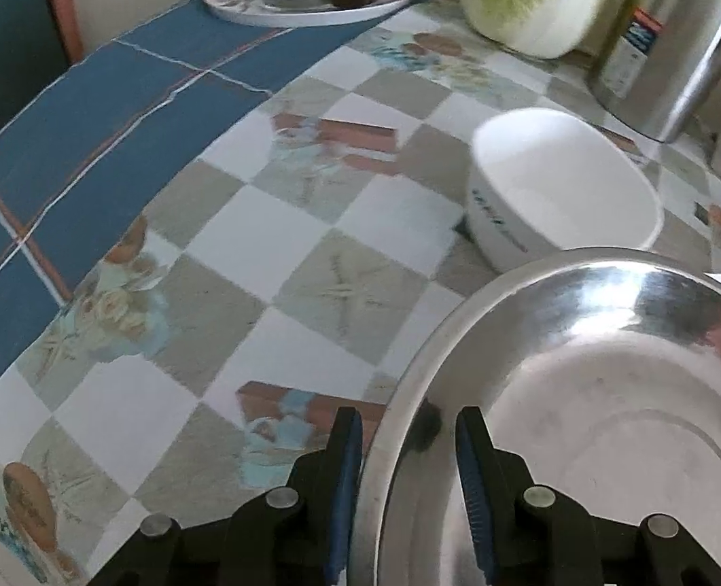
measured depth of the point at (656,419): 5.3 inches
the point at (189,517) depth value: 6.5 inches
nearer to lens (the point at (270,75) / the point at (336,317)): the point at (336,317)
